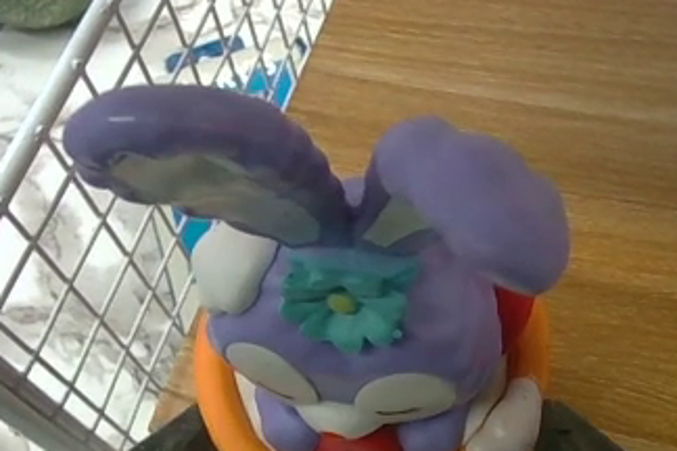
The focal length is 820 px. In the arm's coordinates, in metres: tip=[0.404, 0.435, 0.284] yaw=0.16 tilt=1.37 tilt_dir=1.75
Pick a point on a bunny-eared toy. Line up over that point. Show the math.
Bunny-eared toy: pixel (356, 326)
Spot straight below the gripper: (379, 419)
Error right in the image ≈ 0.003 m
Error up in the image ≈ -0.005 m (measured in the arm's xy plane; from this camera angle, the point appears above the landing spot)
Image right, in the arm's axes = (cos(yaw), sin(yaw)) = (cos(0.16), sin(0.16)) = (0.987, 0.159)
Image up, in the arm's axes = (-sin(yaw), cos(yaw)) = (-0.159, 0.987)
Move = error right × image right + error up × image up = 0.003 × (0.987, 0.159) + (-0.005) × (-0.159, 0.987) = (0.004, -0.004) m
Target = tip + move = (0.404, 0.435) + (0.004, -0.004) = (0.408, 0.431) m
Length of the move = √(0.004² + (-0.004)²) = 0.006 m
Lined up before moving (within 0.02 m)? 0.006 < 0.02, so yes
